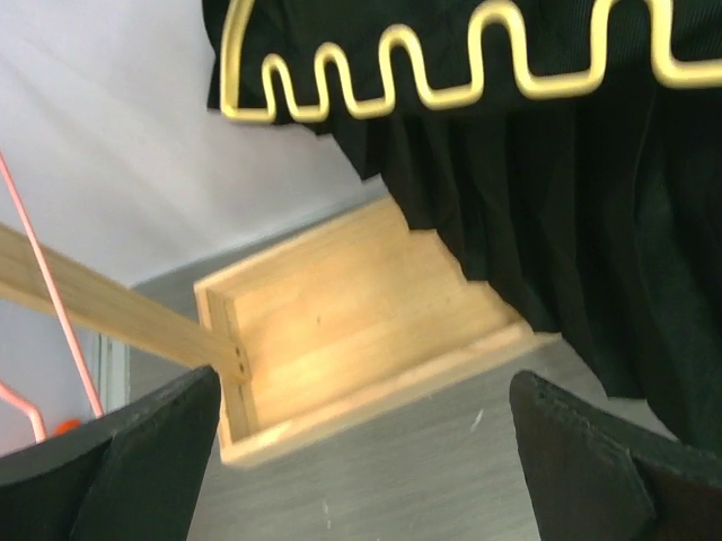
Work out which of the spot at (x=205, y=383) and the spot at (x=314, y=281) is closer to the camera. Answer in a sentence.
The spot at (x=205, y=383) and the spot at (x=314, y=281) differ in depth, and the closer of them is the spot at (x=205, y=383).

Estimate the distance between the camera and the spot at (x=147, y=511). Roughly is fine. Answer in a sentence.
The z-distance from the camera to the spot at (x=147, y=511) is 10 cm.

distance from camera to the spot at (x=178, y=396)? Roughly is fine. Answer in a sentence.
The spot at (x=178, y=396) has a depth from the camera of 11 cm.

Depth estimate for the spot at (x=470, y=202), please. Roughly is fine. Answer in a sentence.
The distance from the camera to the spot at (x=470, y=202) is 39 cm.

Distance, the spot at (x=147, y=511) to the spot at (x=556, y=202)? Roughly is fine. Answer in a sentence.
In the real scene, the spot at (x=147, y=511) and the spot at (x=556, y=202) are separated by 27 cm, point to point.

